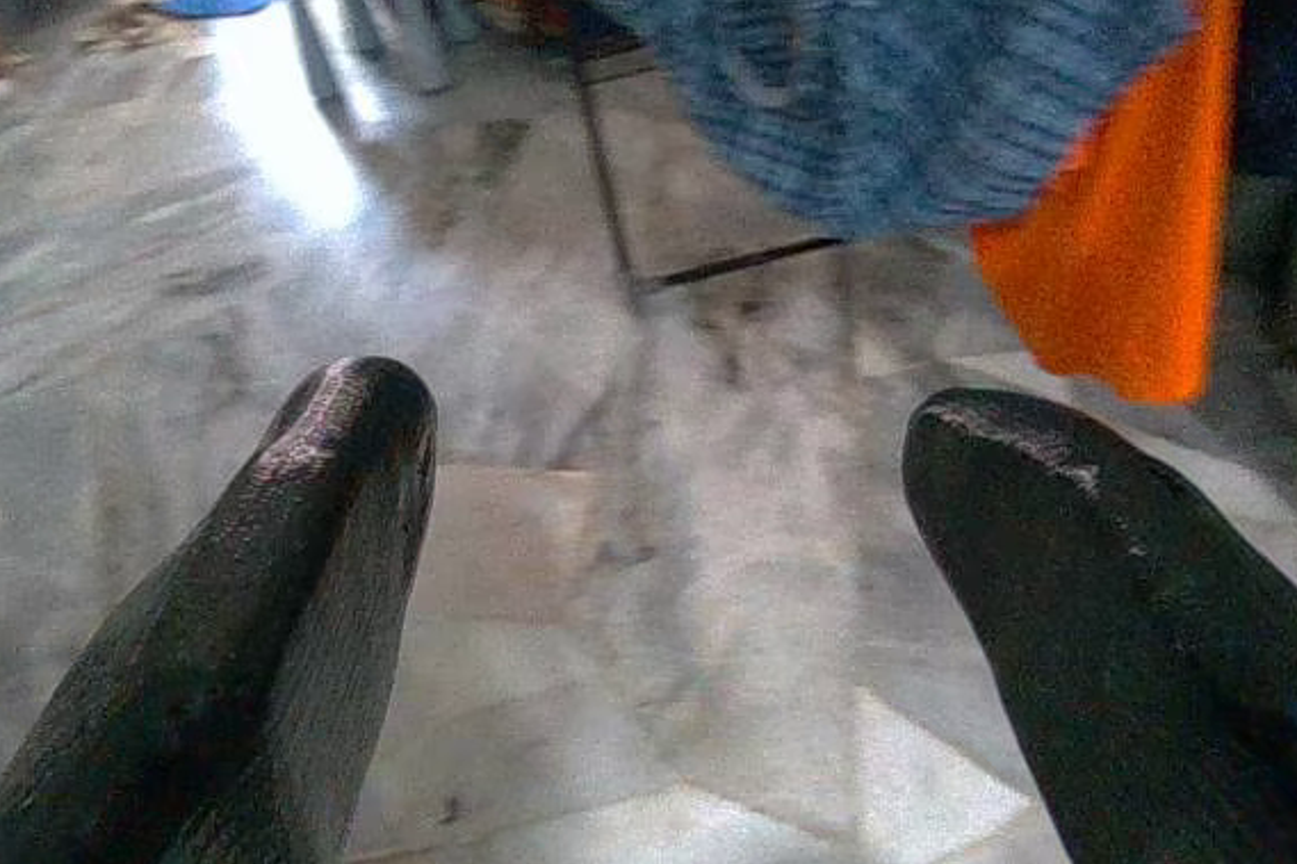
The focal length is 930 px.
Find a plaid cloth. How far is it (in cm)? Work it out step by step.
Pixel: (894, 14)
Edges: (637, 31), (1186, 31)
Size in pixels = 1186 − 637 = 549 px
Physical size ≈ 39.3 cm
Distance from the camera = focal length × physical size ÷ size in pixels = 930 × 39.3 ÷ 549 = 66.6 cm
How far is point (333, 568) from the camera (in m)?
0.069
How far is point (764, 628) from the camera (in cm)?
91.8
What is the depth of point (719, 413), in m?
1.128
